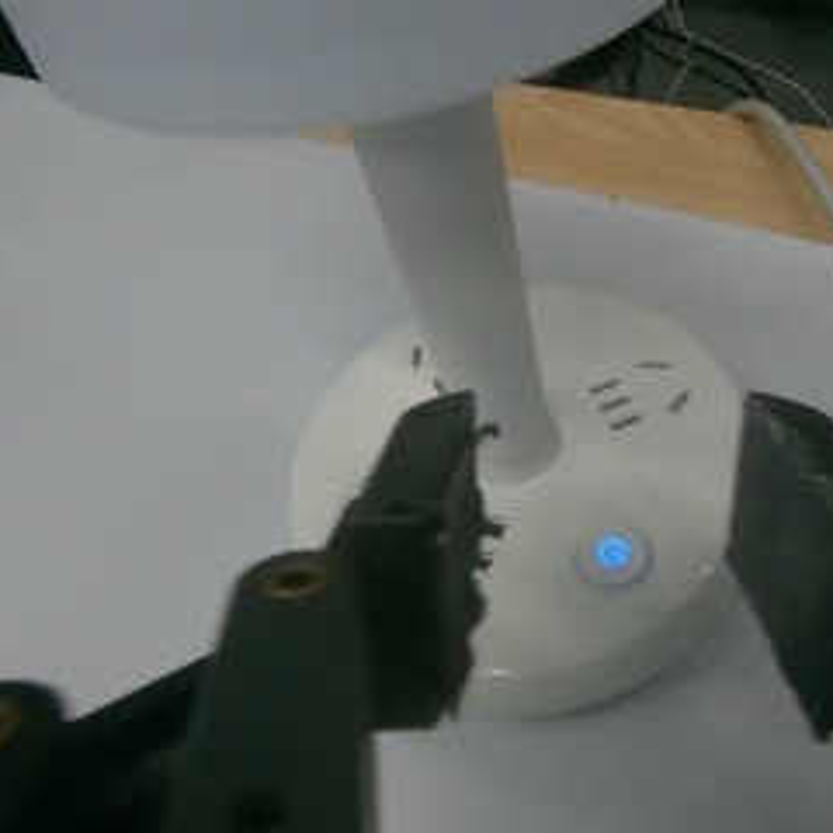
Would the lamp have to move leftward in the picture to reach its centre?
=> Yes
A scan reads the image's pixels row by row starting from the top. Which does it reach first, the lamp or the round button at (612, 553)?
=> The lamp
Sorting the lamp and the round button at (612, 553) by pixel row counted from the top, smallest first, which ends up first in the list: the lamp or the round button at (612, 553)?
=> The lamp
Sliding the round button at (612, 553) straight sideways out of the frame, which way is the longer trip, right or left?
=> Left
